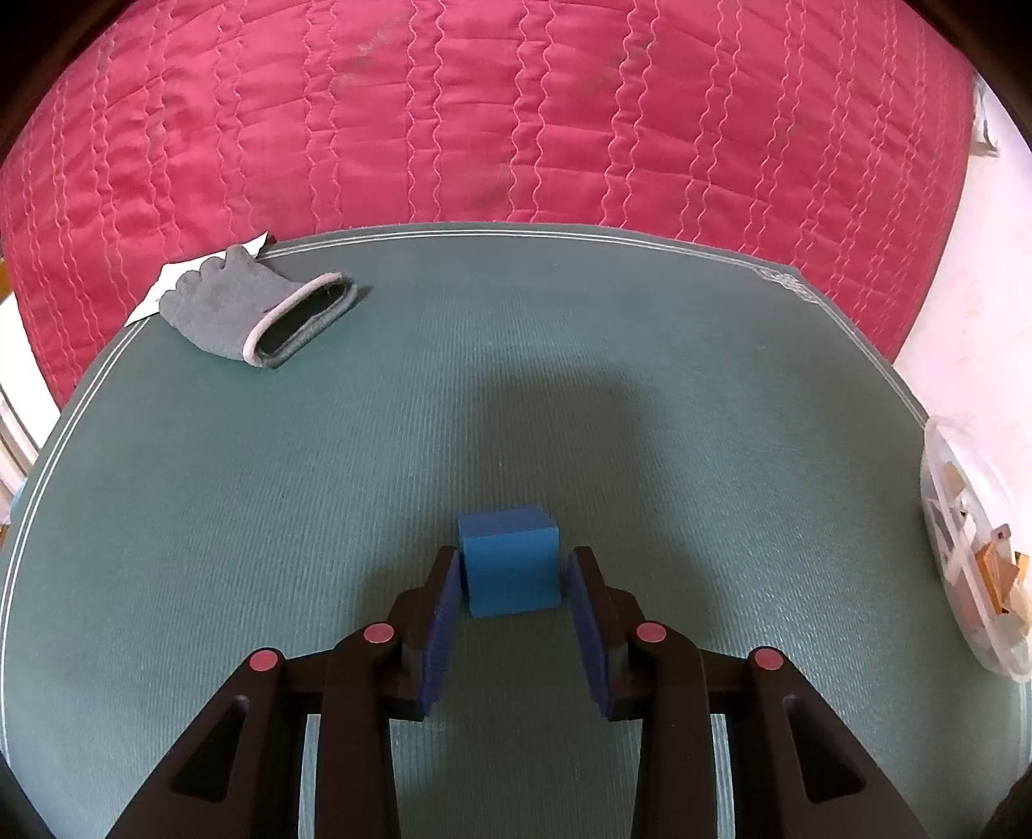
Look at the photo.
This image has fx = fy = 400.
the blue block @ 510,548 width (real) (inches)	1.1
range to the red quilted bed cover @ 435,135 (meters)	0.279
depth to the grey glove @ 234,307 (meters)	0.195
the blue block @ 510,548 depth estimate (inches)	4.6
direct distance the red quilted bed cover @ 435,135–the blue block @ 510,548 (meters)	0.373
